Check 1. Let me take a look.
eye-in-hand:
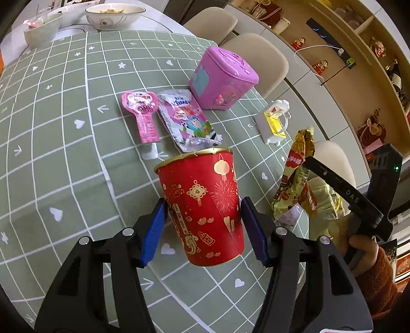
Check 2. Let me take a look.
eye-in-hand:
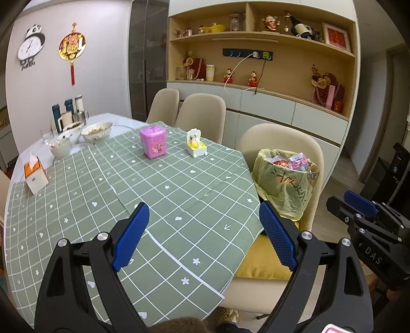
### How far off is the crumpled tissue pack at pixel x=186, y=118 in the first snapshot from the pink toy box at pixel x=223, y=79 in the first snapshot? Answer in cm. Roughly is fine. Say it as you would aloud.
Seven centimetres.

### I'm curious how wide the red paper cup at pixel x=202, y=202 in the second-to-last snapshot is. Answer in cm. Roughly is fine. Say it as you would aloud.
Five centimetres.

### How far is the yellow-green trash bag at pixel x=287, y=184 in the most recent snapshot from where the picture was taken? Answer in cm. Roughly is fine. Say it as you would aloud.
Forty centimetres.

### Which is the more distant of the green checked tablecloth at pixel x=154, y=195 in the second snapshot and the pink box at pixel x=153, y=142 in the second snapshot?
The pink box.

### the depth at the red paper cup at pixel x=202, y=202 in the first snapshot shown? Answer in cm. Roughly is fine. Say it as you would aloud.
Ten centimetres.

